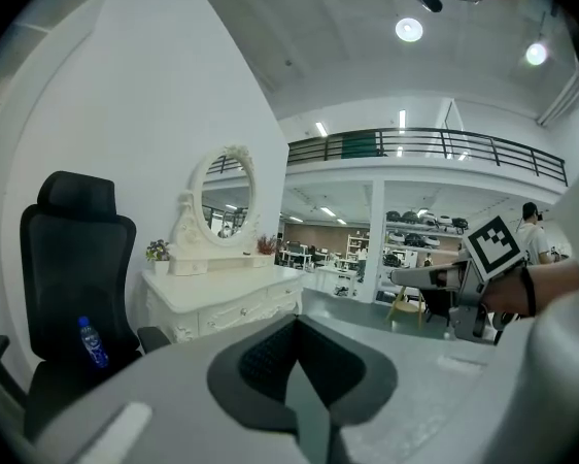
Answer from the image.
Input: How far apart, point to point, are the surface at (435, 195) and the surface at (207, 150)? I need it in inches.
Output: 176.6 in.
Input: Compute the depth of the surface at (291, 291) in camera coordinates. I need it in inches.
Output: 38.9 in.
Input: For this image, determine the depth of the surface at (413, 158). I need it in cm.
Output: 226.9 cm.
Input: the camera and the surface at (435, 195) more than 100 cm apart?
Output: Yep.
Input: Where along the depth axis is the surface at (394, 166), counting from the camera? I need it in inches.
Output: 98.0 in.
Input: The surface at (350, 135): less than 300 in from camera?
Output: Yep.
